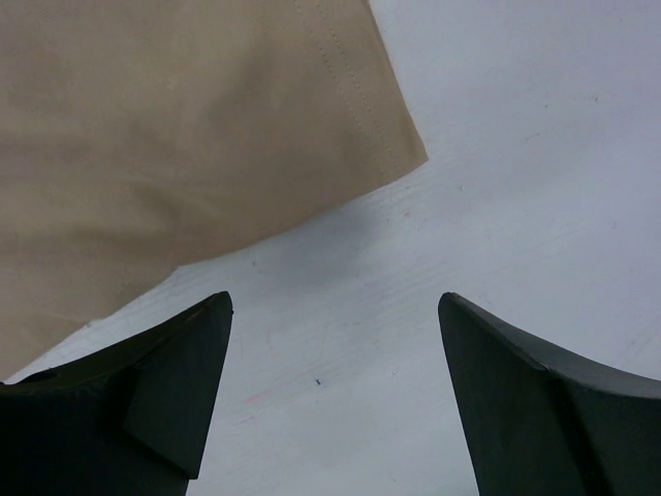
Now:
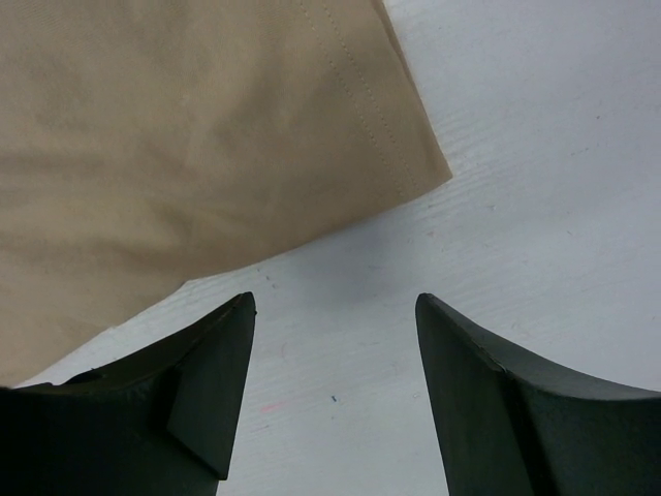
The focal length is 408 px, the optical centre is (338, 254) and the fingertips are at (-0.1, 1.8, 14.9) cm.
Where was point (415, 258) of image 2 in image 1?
[393, 238]
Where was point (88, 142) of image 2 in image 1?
[68, 125]
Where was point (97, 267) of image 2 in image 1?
[80, 256]
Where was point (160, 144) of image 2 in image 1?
[148, 127]
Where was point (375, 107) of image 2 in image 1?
[360, 94]
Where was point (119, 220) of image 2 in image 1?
[104, 207]
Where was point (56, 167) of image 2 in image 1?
[34, 151]
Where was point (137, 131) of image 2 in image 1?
[123, 114]
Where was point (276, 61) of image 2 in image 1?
[266, 47]
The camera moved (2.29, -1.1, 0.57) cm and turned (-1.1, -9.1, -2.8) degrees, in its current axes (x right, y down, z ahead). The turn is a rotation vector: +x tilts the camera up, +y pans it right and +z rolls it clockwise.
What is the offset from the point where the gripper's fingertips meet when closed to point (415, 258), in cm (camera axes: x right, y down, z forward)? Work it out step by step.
Same point in image 1: (393, 238)
Lens distortion: small
With the camera's turn undone = (393, 238) rotated by (1.1, 9.1, 2.8) degrees = (462, 234)
Parallax in x = 462 - 415 = 47 px
Pixels from centre = 462 - 338 = 124 px
Depth = (focal length * move right - pixels from centre * move ahead) / parallax = (408 * 2.29 - 124 * 0.57) / 47 = (934.32 - 70.68) / 47 = 863.64 / 47 = 18.4 cm
Right of the camera = (x - centre x) * depth / focal length = (415 - 338) * 18.4 / 408 = 3.5 cm
Down from the camera = (y - centre y) * depth / focal length = (258 - 254) * 18.4 / 408 = 0.2 cm
Offset = (right, down, depth) - fingertips = (3.5, 0.2, 18.4) - (-0.1, 1.8, 14.9) = (3.6, -1.6, 3.5) cm
Between the fingers? no
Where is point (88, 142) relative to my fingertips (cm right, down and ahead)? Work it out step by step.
Same point in image 1: (68, 125)
Lens distortion: small
With the camera's turn undone = (68, 125) rotated by (1.1, 9.1, 2.8) degrees = (158, 117)
Parallax in x = 158 - 88 = 70 px
Pixels from centre = 158 - 338 = -180 px
Depth = (focal length * move right - pixels from centre * move ahead) / parallax = (408 * 2.29 - (-180) * 0.57) / 70 = (934.32 - (-102.6)) / 70 = 1036.92 / 70 = 14.8 cm
Right of the camera ≈ -9.2 cm
Down from the camera ≈ -4.2 cm
Offset = (right, down, depth) - fingertips = (-9.2, -4.2, 14.8) - (-0.1, 1.8, 14.9) = (-9.1, -6.0, -0.1) cm
Between the fingers? no
